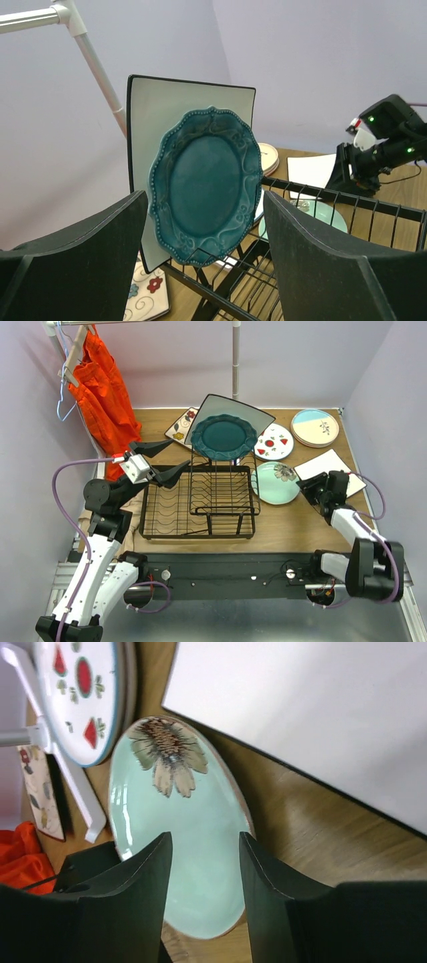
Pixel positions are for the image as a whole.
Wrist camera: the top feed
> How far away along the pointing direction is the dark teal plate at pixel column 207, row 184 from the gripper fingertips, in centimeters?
~11.7cm
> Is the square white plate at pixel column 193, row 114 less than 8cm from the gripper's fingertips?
Nope
